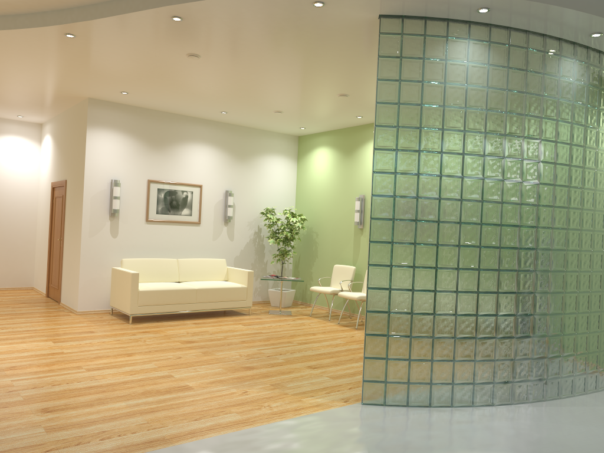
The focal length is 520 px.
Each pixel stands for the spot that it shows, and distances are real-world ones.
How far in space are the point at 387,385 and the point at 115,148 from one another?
5954 millimetres

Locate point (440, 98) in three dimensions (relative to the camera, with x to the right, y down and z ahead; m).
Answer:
(1.19, -1.10, 4.51)

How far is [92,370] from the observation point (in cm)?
511

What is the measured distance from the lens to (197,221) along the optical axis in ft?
30.4

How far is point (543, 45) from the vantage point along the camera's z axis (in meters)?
4.75

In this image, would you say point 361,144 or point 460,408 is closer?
point 460,408

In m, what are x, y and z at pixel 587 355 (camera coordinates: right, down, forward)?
(2.78, 1.26, 5.10)

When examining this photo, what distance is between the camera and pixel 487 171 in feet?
15.0

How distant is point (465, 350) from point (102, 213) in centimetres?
601

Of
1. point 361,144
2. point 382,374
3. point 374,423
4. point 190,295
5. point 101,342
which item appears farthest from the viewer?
point 361,144

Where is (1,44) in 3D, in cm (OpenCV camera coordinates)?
(-331, -200, 575)

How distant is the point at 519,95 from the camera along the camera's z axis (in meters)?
4.68

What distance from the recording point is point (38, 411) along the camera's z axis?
3.98 metres

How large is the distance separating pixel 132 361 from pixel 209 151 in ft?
15.5

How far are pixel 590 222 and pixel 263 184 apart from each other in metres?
6.19

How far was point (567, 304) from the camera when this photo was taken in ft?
16.2

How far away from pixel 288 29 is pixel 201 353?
3630 millimetres

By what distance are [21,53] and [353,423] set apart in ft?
17.9

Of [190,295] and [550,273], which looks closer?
[550,273]

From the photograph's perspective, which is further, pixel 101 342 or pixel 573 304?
pixel 101 342

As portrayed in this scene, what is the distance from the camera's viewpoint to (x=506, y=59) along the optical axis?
4.63m

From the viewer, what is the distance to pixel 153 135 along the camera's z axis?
872 cm

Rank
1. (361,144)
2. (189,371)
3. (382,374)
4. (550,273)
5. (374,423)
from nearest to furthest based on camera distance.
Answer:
1. (374,423)
2. (382,374)
3. (550,273)
4. (189,371)
5. (361,144)
